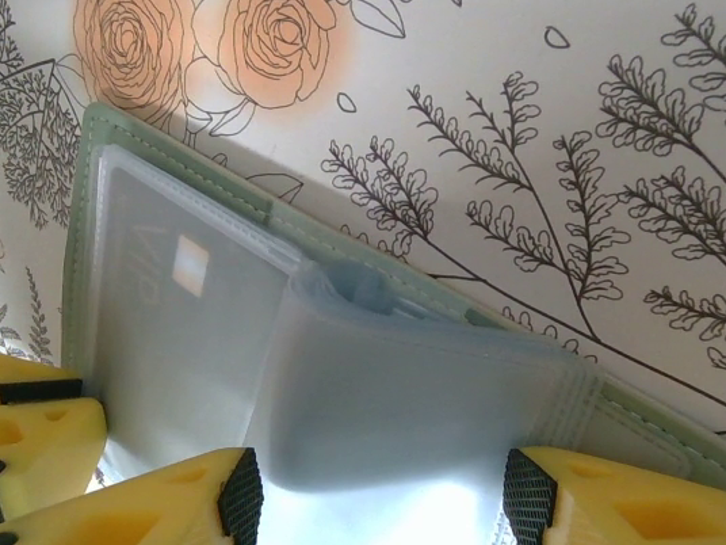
Need the closer of pixel (489, 25) and pixel (241, 228) to the camera.
Answer: pixel (489, 25)
Need the closer of pixel (134, 286) and pixel (614, 7) to the camera.
Answer: pixel (614, 7)
Need the closer of pixel (117, 340) and pixel (722, 124) to the camera.
Answer: pixel (722, 124)
Give me the range from the camera to pixel (719, 495). (in inches) No need to be exact.
Answer: 3 inches
How far is pixel (719, 495) from pixel (241, 228), in inches? No need to be exact.
Answer: 4 inches
